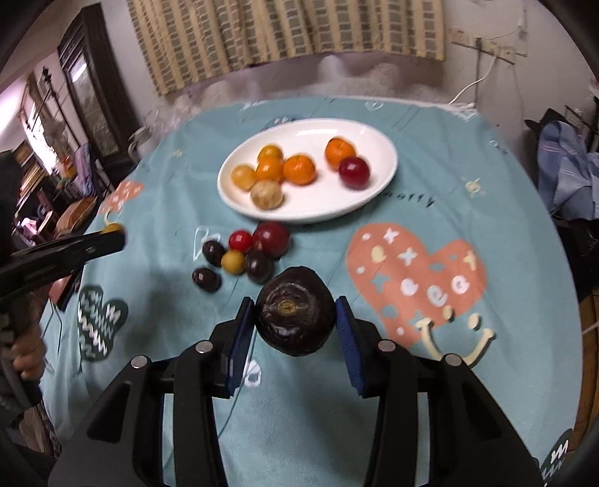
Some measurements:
narrower than 1.7 cm, the red plum? Return a boolean. Answer: False
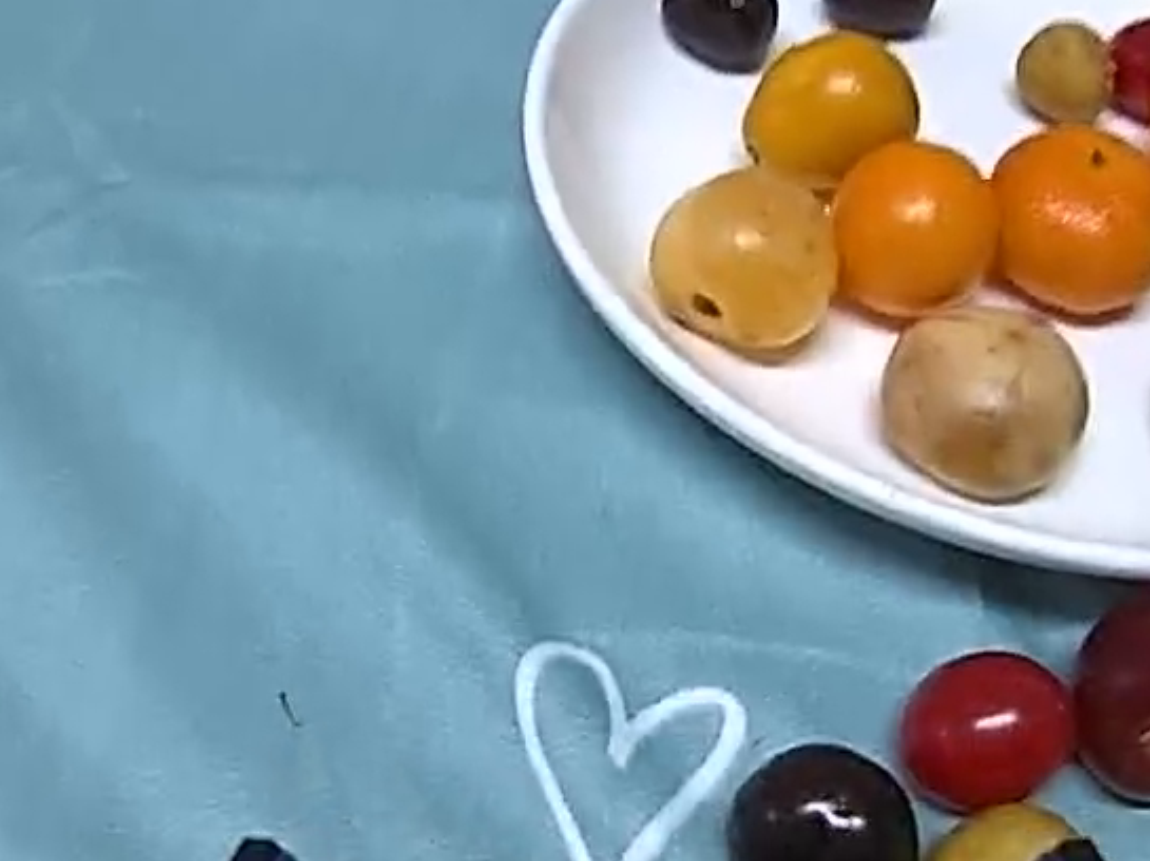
narrower than 2 cm, the small red tomato? Return a boolean. Answer: False
